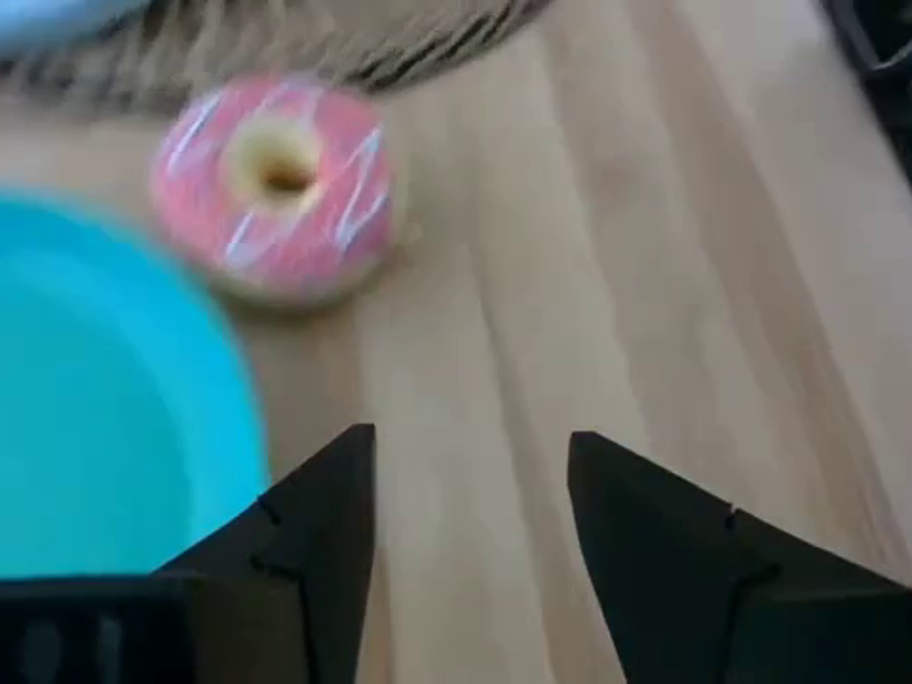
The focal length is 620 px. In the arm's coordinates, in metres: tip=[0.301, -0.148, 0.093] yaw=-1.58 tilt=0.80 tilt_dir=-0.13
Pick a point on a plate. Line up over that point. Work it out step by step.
Plate: pixel (37, 436)
Where the gripper would land: (421, 542)
Offset right in the image: about -0.121 m
Offset up in the image: about 0.029 m
Image right, in the arm's axes = (cos(yaw), sin(yaw)) = (cos(-1.58), sin(-1.58)) = (-0.009, -1.000)
Image up, in the arm's axes = (-sin(yaw), cos(yaw)) = (1.000, -0.009)
Move = offset right * image right + offset up * image up = -0.121 * (-0.009, -1.000) + 0.029 * (1.000, -0.009) = (0.030, 0.121) m
Goal = tip + move = (0.301, -0.148) + (0.030, 0.121) = (0.331, -0.027) m
Distance to move = sqrt(0.030^2 + 0.121^2) = 0.125 m
Lined up before the move (within 0.02 m)? 0.125 >= 0.02, so no
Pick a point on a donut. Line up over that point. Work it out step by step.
Donut: pixel (274, 183)
Where the gripper would land: (421, 542)
Offset right in the image: about -0.054 m
Offset up in the image: about 0.114 m
Image right, in the arm's axes = (cos(yaw), sin(yaw)) = (cos(-1.58), sin(-1.58)) = (-0.009, -1.000)
Image up, in the arm's axes = (-sin(yaw), cos(yaw)) = (1.000, -0.009)
Move = offset right * image right + offset up * image up = -0.054 * (-0.009, -1.000) + 0.114 * (1.000, -0.009) = (0.114, 0.053) m
Goal = tip + move = (0.301, -0.148) + (0.114, 0.053) = (0.415, -0.095) m
Distance to move = sqrt(0.114^2 + 0.053^2) = 0.126 m
Lined up before the move (within 0.02 m)? 0.126 >= 0.02, so no
